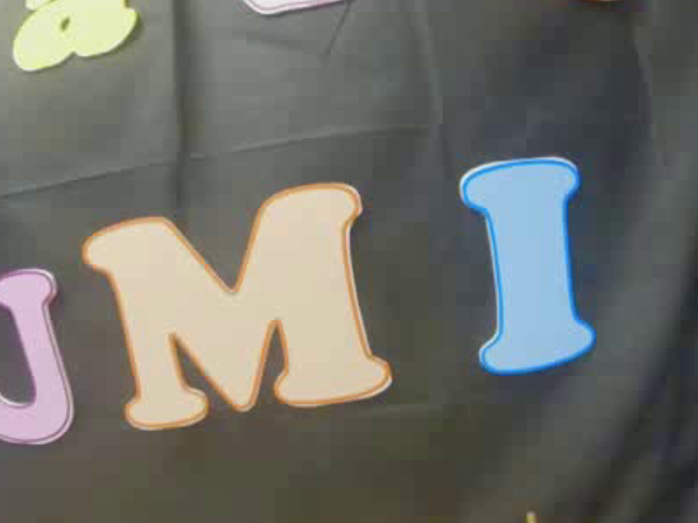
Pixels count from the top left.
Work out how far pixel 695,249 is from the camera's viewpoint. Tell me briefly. 719 mm.
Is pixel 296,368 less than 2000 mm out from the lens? yes
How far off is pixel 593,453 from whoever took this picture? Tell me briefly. It's about 741 mm away.
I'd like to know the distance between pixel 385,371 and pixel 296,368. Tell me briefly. 123 mm or so.
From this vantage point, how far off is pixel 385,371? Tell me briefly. It's roughly 750 mm from the lens.
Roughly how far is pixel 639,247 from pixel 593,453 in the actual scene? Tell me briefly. Somewhere around 355 mm.
